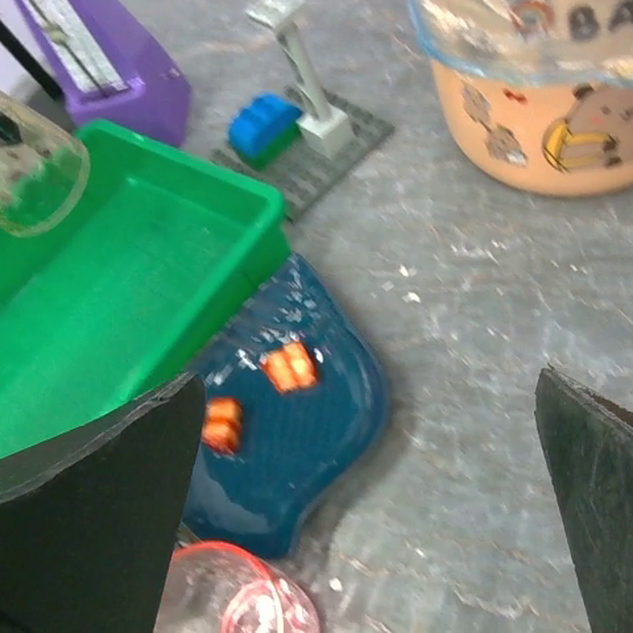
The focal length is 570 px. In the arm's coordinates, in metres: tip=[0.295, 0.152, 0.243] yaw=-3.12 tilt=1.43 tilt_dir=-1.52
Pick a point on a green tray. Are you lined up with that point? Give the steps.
Green tray: at (62, 319)
Going straight down, the gripper lands at: (455, 537)
Gap right in the picture ≈ -0.326 m
Gap up in the picture ≈ 0.192 m
Picture right, in the arm's axes = (cos(yaw), sin(yaw)) = (cos(-3.12), sin(-3.12)) = (-1.000, -0.022)
Picture up, in the arm's axes = (-sin(yaw), cos(yaw)) = (0.022, -1.000)
Move = gap right × picture right + gap up × picture up = -0.326 × (-1.000, -0.022) + 0.192 × (0.022, -1.000) = (0.330, -0.185) m
Target = tip + move = (0.295, 0.152) + (0.330, -0.185) = (0.625, -0.033) m
Length of the move = √(0.330² + (-0.185)²) = 0.378 m
Lined up (within 0.02 m)? 0.378 ≥ 0.02, so no
